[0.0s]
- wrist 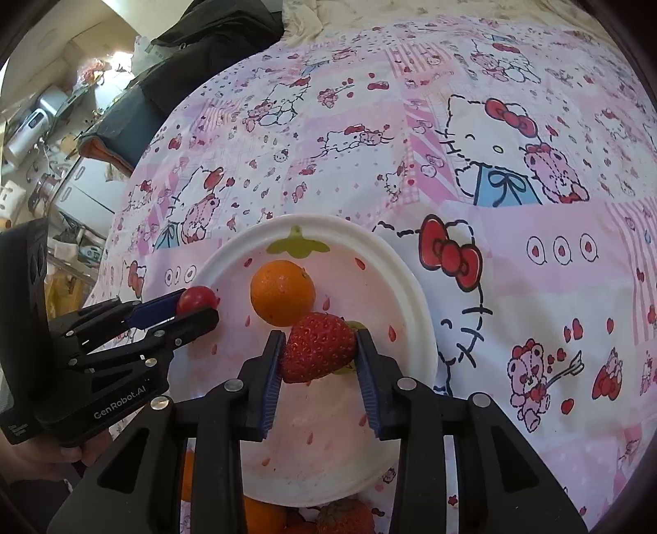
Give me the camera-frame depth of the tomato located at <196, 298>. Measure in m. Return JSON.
{"result_m": 0.166}
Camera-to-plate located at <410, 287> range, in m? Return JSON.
{"result_m": 0.131}
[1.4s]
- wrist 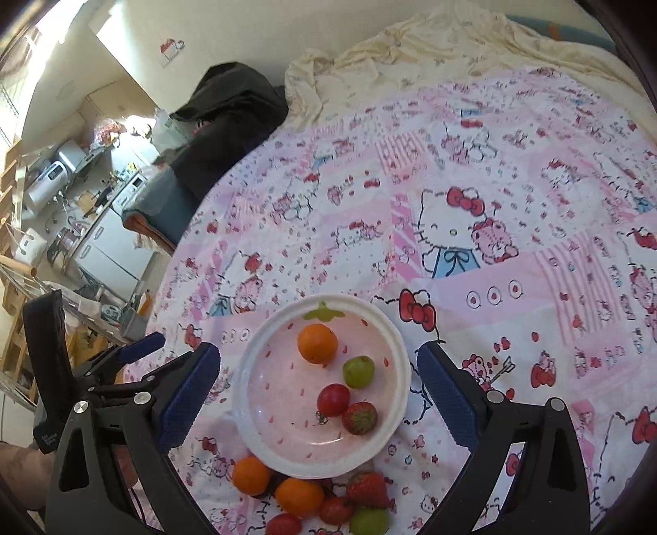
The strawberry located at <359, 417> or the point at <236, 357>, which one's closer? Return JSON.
{"result": "strawberry located at <359, 417>"}
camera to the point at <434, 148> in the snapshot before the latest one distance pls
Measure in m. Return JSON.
{"result_m": 0.163}
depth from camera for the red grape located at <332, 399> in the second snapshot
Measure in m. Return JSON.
{"result_m": 0.213}
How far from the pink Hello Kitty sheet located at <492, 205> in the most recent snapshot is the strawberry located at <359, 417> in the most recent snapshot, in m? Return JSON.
{"result_m": 0.270}
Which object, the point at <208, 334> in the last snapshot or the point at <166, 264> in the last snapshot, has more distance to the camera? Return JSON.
{"result": "point at <166, 264> in the last snapshot"}
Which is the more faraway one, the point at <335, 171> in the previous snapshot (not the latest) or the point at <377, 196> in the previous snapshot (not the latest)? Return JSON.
{"result": "point at <335, 171> in the previous snapshot (not the latest)"}
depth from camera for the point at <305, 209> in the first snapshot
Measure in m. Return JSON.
{"result_m": 0.193}
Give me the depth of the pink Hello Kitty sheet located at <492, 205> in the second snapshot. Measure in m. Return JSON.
{"result_m": 0.240}
